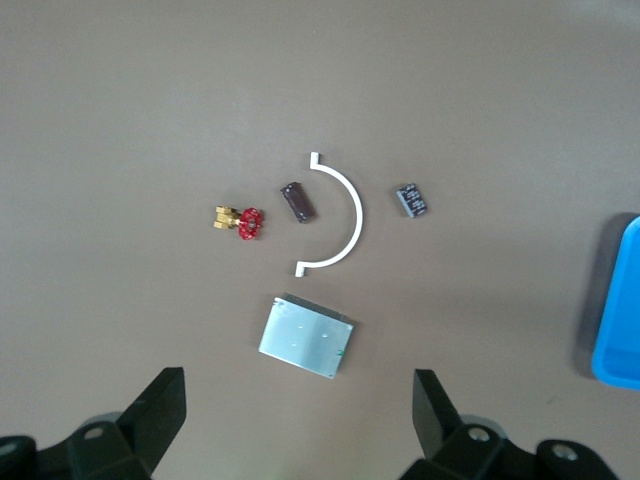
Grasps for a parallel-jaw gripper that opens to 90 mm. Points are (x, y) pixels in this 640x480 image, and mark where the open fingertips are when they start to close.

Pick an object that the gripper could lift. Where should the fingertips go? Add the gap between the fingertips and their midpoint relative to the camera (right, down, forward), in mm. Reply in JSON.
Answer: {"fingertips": [[287, 209], [312, 194]], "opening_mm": 46, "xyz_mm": [-37, -68, 622]}

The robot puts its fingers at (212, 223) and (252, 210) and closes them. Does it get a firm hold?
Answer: No

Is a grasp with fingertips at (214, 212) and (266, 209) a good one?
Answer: Yes

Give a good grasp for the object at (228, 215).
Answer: [[224, 200], [255, 241]]

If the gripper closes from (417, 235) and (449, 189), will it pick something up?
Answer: No

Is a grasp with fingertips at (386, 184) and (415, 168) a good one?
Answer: No

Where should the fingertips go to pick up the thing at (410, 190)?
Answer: [[397, 208], [425, 192]]

